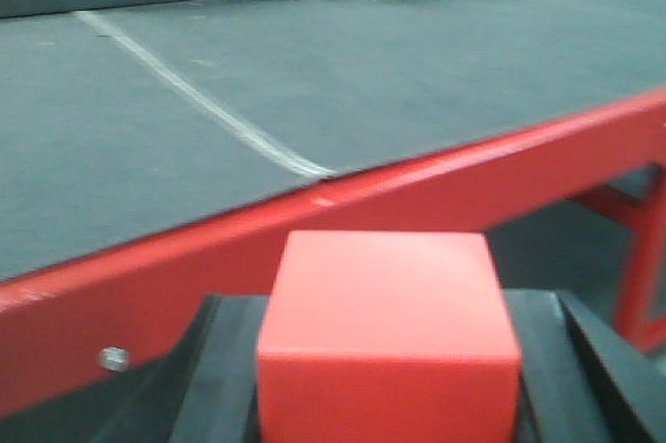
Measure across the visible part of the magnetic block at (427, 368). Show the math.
Actual span ≈ 3.4 cm
Opposite edges: (259, 368), (520, 368)
Apparent span = 520 - 259 = 261 px
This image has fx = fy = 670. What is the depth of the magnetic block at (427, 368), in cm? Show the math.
Depth = focal length × actual span / apparent span = 670 × 3.4 / 261 = 8.7 cm
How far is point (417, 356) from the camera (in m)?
0.085
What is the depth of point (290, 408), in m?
0.087
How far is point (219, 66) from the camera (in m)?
1.004
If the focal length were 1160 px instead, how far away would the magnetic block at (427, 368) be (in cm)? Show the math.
Depth = focal length × actual span / apparent span = 1160 × 3.4 / 261 = 15.1 cm
